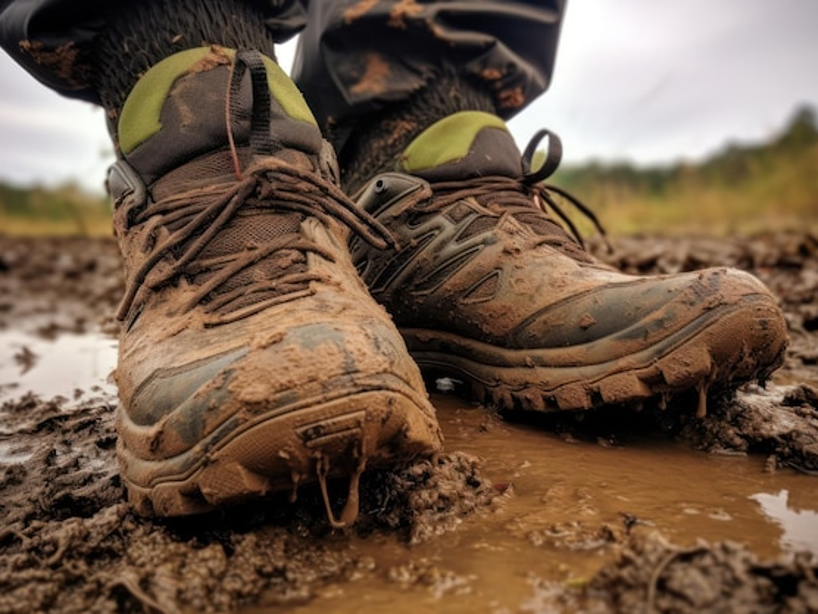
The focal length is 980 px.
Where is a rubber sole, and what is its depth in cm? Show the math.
Pixel: (620, 376)
Edges: (425, 370), (784, 349)
Apparent size = sqrt((784 - 425)**2 + (370 - 349)**2) = 360 px
True size ~ 16.0 cm
Distance = focal length * true size / apparent size = 980 * 16.0 / 360 = 43.6 cm
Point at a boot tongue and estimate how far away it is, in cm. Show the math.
Pixel: (205, 112)
Edges: (119, 121), (305, 103)
Apparent size = sqrt((305 - 119)**2 + (121 - 103)**2) = 187 px
True size ~ 8.3 cm
Distance = focal length * true size / apparent size = 980 * 8.3 / 187 = 43.5 cm
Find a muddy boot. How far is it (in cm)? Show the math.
Pixel: (249, 299)
Edges: (196, 52), (337, 524)
Apparent size = sqrt((337 - 196)**2 + (524 - 52)**2) = 493 px
True size ~ 19.6 cm
Distance = focal length * true size / apparent size = 980 * 19.6 / 493 = 39.0 cm
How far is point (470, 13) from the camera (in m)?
0.563
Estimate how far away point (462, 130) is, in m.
0.532
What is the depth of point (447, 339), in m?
0.517
